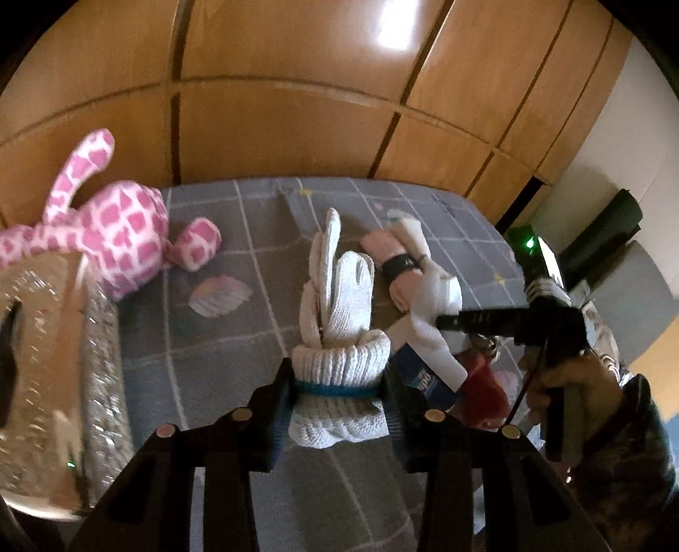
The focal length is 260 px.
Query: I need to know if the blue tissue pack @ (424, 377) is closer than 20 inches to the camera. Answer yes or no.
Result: yes
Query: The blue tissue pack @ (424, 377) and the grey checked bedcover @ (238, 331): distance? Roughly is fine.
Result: roughly 7 inches
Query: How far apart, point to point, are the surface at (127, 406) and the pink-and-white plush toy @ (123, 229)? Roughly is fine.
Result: roughly 6 inches
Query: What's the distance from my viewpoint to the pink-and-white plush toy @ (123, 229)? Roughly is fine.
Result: roughly 6 inches
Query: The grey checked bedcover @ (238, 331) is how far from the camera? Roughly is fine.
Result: roughly 9 inches
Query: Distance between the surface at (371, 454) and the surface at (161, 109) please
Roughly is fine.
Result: roughly 19 inches
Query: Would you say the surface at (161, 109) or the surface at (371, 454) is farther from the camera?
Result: the surface at (161, 109)
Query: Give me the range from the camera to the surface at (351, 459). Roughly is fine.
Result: roughly 8 inches
